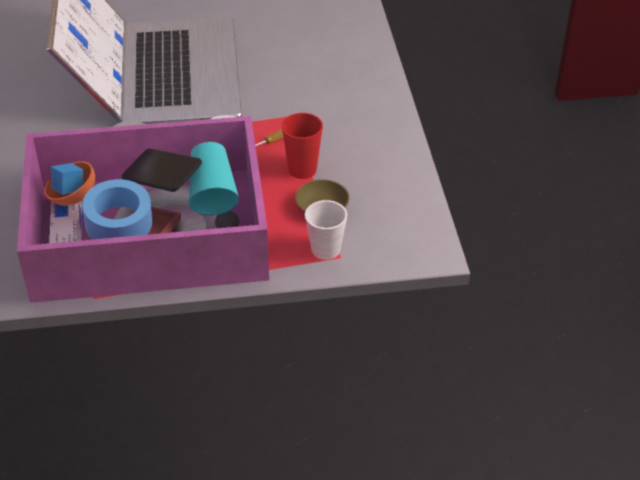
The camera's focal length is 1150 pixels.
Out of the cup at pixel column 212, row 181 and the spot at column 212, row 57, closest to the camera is the cup at pixel column 212, row 181.
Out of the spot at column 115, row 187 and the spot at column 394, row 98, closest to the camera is the spot at column 115, row 187.
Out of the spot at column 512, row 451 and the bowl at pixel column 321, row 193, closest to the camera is the bowl at pixel column 321, row 193.
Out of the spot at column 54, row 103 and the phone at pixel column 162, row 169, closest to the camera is the phone at pixel column 162, row 169.
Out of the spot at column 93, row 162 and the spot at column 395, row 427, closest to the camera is the spot at column 93, row 162.
